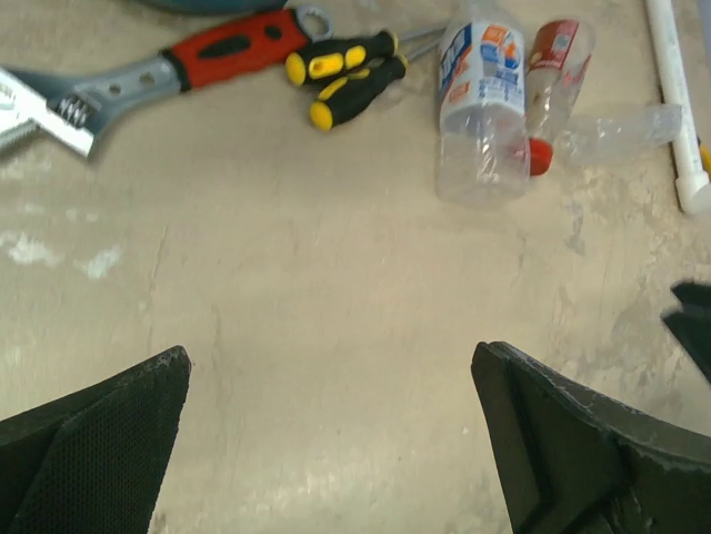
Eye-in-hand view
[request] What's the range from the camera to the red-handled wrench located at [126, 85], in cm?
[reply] About 29.4 centimeters.
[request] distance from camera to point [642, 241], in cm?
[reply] Roughly 53.9 centimeters from the viewpoint.
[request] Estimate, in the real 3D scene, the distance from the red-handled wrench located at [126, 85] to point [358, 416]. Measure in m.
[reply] Looks like 0.267 meters.
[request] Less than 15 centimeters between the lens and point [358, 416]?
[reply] Nope
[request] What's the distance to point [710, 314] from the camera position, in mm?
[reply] About 258 millimeters.
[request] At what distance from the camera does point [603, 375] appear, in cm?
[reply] Approximately 47.7 centimeters.
